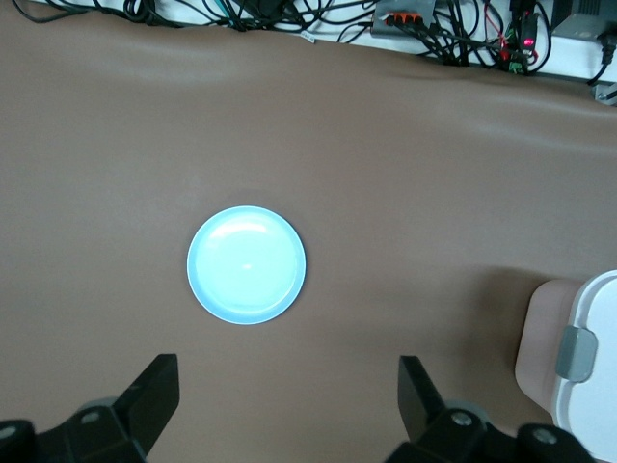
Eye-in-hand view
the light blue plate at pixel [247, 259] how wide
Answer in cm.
18.4

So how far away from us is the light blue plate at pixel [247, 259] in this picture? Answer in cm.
59.8

